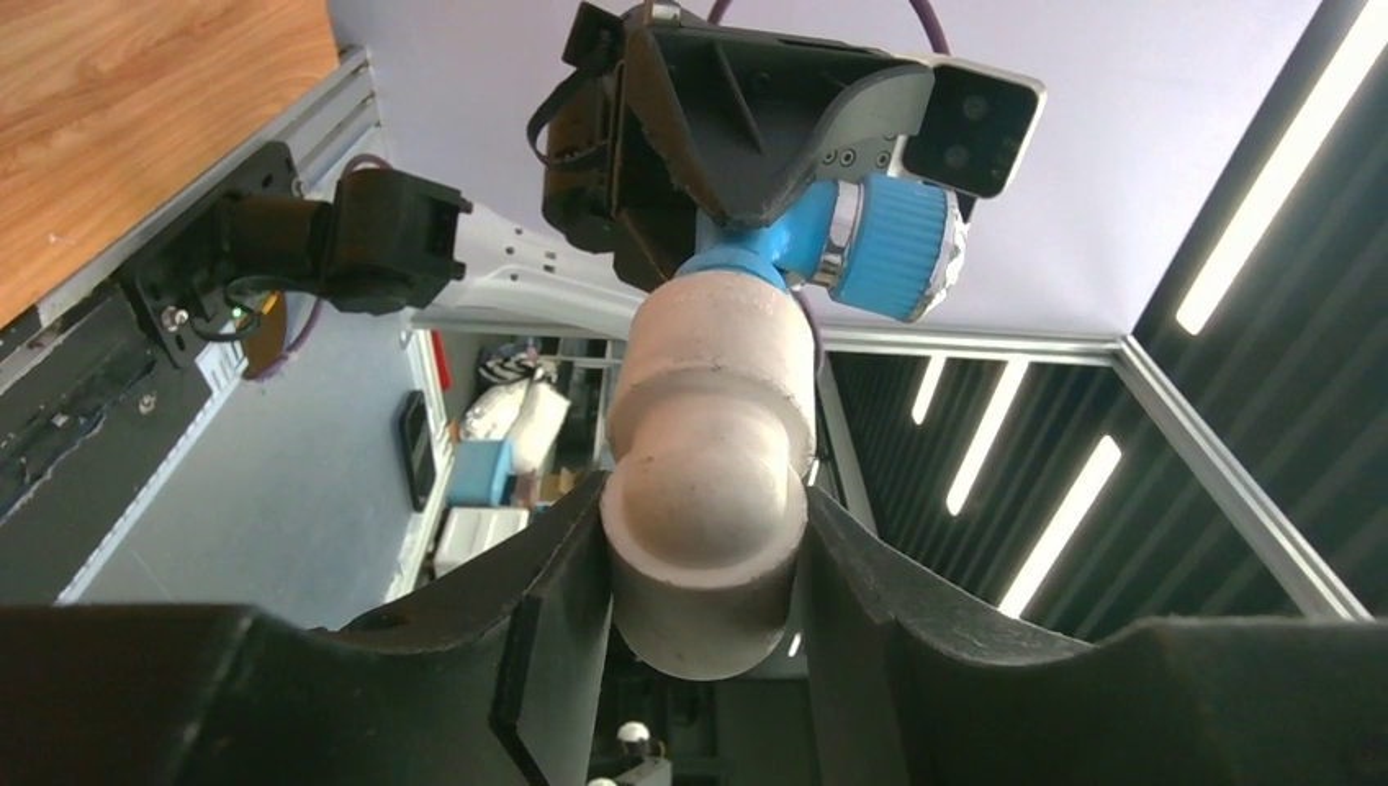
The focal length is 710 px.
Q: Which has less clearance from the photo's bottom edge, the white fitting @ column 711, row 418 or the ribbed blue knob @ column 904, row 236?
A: the white fitting
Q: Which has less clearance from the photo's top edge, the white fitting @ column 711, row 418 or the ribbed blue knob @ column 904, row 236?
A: the ribbed blue knob
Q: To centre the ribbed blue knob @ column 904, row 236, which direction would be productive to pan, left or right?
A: right
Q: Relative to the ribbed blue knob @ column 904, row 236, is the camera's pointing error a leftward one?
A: yes
